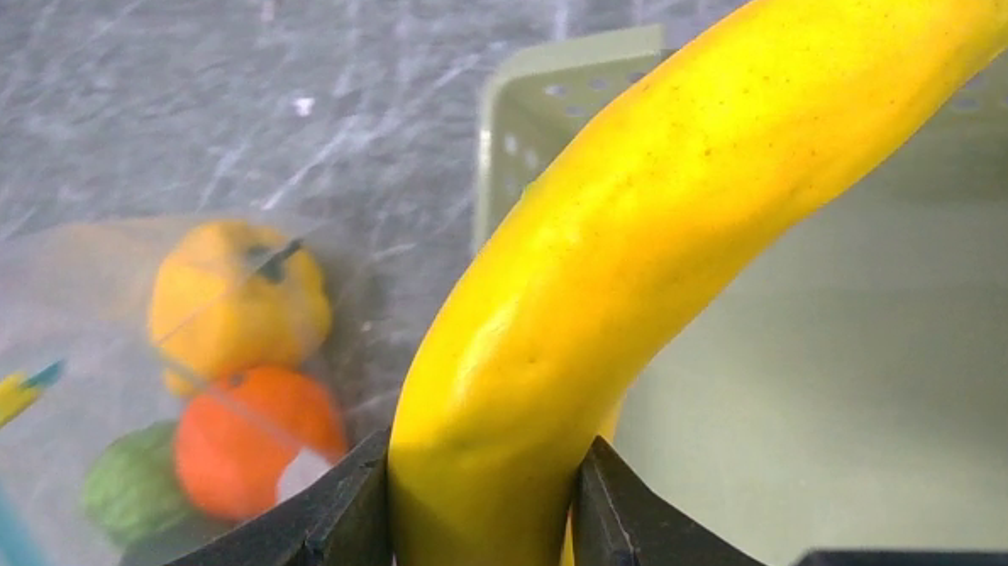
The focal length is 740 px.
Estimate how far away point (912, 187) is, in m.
0.277
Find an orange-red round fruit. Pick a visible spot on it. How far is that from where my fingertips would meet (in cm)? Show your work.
Where the fingertips would meet: pixel (489, 450), depth ≈ 14.9 cm
Orange-red round fruit: pixel (263, 429), depth ≈ 31.3 cm
Forward = object depth - fingertip depth = 31.3 - 14.9 = 16.4 cm
Right of the fingertips ≈ -10.3 cm
Down from the fingertips ≈ 1.2 cm
Total distance = √(forward² + right² + down²) = √(16.4² + (-10.3)² + 1.2²) = 19.4 cm
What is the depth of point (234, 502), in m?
0.307
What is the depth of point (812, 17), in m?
0.098
